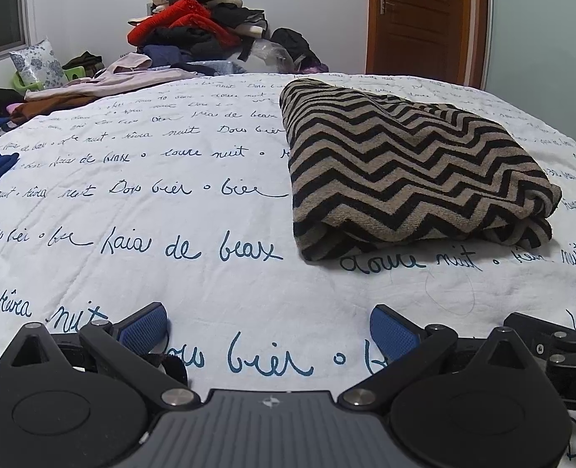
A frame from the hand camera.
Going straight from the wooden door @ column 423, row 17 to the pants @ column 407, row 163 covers 254.4 centimetres.
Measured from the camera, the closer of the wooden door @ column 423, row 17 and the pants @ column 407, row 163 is the pants.
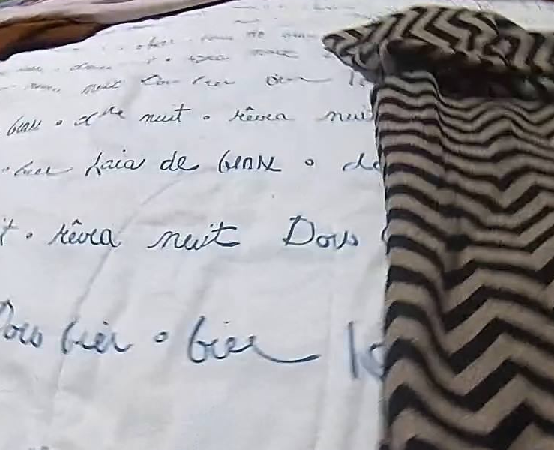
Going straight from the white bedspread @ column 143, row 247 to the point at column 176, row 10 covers 53.8 centimetres.
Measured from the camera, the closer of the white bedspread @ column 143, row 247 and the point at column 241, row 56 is the white bedspread @ column 143, row 247.
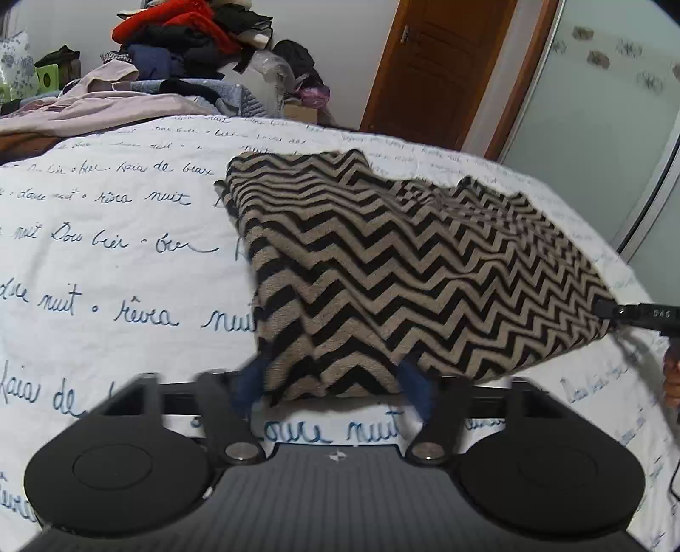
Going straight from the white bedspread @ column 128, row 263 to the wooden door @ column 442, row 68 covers 250.5 centimetres.
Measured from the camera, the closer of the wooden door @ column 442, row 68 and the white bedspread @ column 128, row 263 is the white bedspread.
